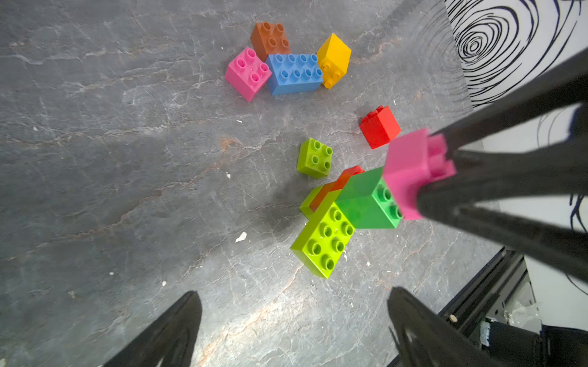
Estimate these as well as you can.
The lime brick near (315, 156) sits six inches from the gripper's fingertips.
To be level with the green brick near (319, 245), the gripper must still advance two inches.
